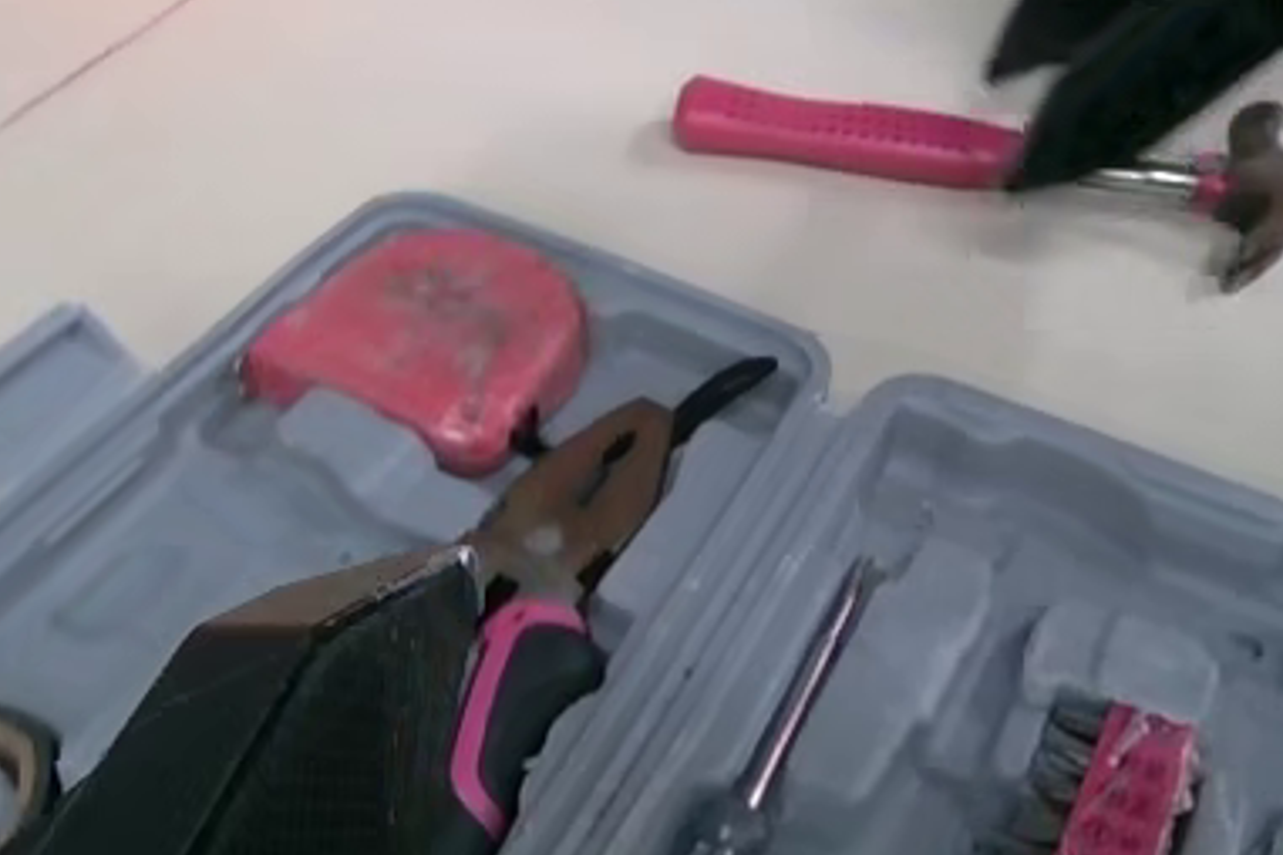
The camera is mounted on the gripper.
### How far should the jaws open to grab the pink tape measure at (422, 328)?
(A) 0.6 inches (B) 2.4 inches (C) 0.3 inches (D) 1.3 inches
B

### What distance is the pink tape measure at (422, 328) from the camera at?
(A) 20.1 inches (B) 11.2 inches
B

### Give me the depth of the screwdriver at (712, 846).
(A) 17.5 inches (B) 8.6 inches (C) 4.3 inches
B

